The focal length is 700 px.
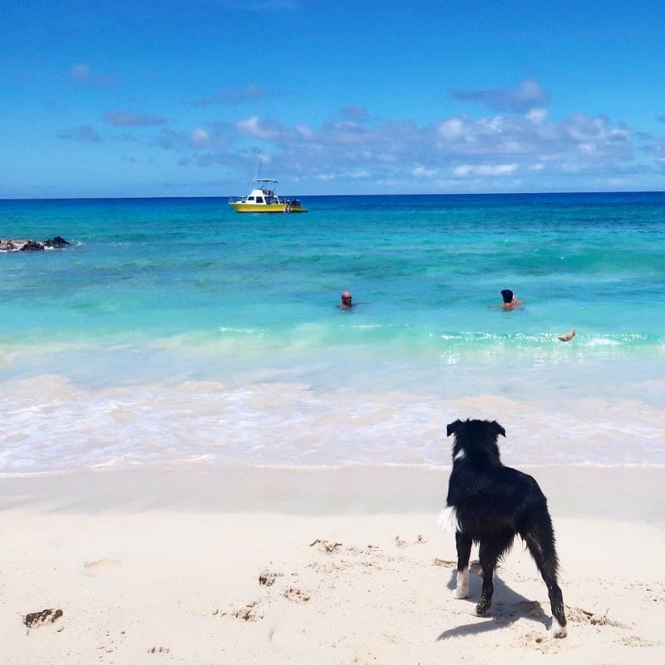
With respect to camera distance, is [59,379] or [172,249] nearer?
[59,379]

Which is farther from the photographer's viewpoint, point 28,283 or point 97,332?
point 28,283

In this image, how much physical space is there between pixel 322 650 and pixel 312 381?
6672 millimetres

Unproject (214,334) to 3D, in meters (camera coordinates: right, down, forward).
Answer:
(-2.42, 0.04, 14.26)

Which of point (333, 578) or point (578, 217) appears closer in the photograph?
point (333, 578)

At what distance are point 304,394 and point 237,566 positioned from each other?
16.2ft

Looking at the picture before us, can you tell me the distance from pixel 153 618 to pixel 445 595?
1.97 metres

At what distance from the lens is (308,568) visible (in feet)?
17.1

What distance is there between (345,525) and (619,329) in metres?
10.3

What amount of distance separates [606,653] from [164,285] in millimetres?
19100

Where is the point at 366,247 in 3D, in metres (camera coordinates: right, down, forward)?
(1.63, -4.13, 33.88)

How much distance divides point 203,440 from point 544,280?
16279mm

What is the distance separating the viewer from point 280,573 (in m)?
5.11

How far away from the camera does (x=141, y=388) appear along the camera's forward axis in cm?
1048

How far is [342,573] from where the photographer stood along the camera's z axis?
5117 millimetres

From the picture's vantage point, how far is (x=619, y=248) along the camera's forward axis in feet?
99.2

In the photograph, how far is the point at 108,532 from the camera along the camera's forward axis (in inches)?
231

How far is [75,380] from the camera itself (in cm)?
1090

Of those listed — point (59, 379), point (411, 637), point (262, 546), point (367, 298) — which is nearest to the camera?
point (411, 637)

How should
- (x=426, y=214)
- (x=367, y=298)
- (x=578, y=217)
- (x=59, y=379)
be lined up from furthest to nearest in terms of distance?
(x=426, y=214) > (x=578, y=217) > (x=367, y=298) > (x=59, y=379)

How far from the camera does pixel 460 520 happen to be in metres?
4.35

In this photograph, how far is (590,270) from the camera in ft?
79.5

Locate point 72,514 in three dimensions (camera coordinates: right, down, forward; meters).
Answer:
(-2.32, 1.63, 6.24)
